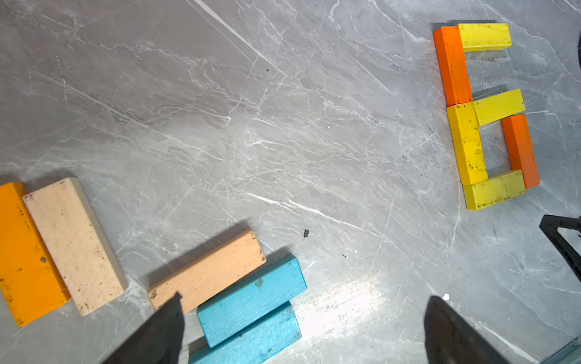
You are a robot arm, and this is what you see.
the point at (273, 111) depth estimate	27 centimeters.
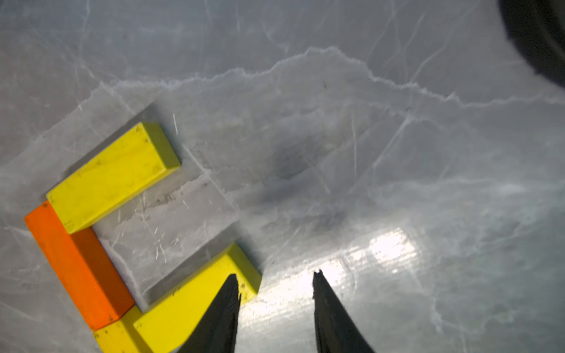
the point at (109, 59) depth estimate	12 centimeters.
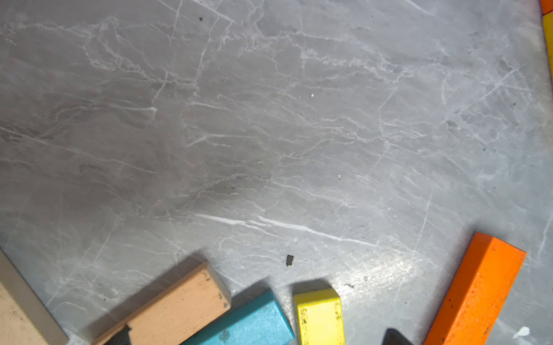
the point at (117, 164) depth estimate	16 centimeters.
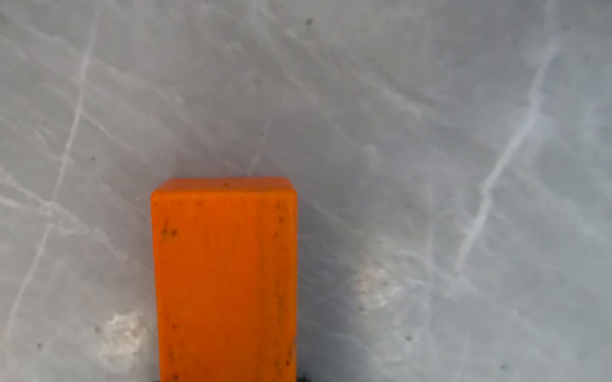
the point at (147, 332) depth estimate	9 centimeters.
